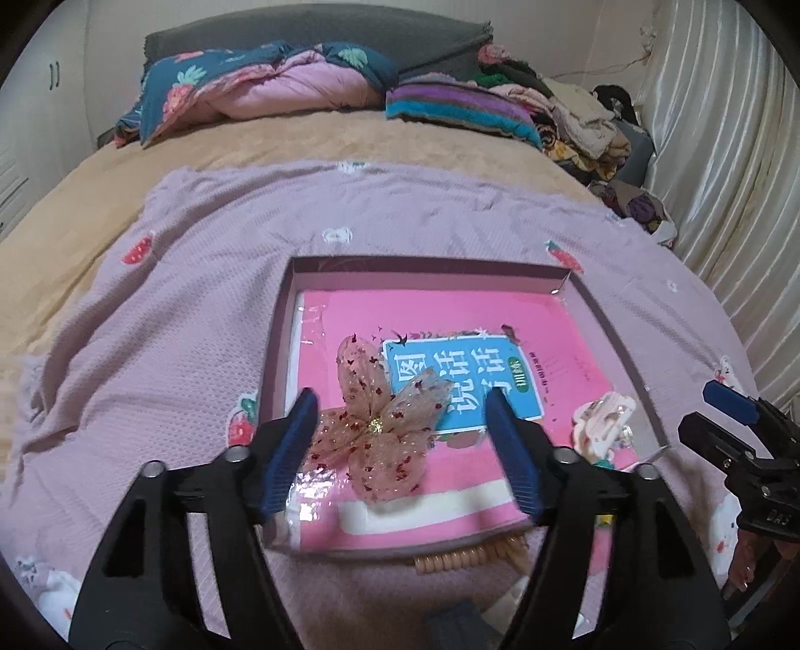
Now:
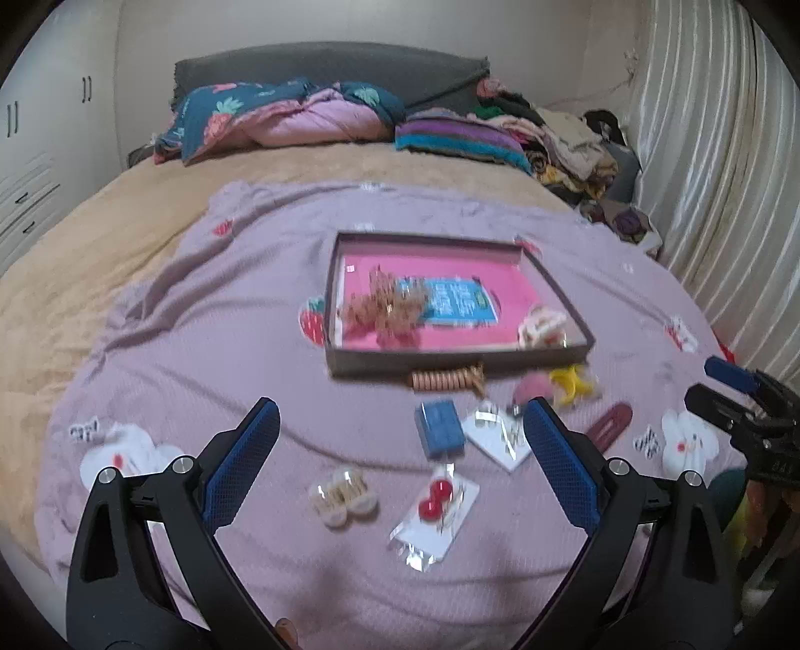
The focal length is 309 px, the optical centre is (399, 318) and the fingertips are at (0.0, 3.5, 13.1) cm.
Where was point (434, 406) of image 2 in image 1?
[450, 618]
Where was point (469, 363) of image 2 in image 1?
[504, 534]
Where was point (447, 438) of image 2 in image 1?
out of view
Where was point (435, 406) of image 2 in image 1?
[451, 617]
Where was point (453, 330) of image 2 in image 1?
[478, 442]
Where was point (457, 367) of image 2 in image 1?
[486, 543]
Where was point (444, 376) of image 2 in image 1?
[465, 554]
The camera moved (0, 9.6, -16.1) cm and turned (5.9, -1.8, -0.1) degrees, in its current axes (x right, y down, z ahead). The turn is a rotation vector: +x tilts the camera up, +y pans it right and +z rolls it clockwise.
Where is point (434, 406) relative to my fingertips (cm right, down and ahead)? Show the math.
In image 1: (450, 618)
Lens distortion: too large to triangulate
Depth by eye ≈ 24.3 cm
Right of the camera ≈ 2.9 cm
Down from the camera ≈ 7.2 cm
From the fingertips = (right, down, depth) - fingertips = (2.9, 7.2, 24.3) - (0.0, 3.5, 13.1) = (2.9, 3.7, 11.2) cm
Between the fingers? no
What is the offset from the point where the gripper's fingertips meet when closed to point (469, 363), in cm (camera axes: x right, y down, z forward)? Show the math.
In image 1: (504, 534)
Lens distortion: too large to triangulate
Depth by eye ≈ 28.7 cm
Right of the camera ≈ 6.7 cm
Down from the camera ≈ 4.3 cm
From the fingertips = (right, down, depth) - fingertips = (6.7, 4.3, 28.7) - (0.0, 3.5, 13.1) = (6.7, 0.8, 15.6) cm
Between the fingers? no
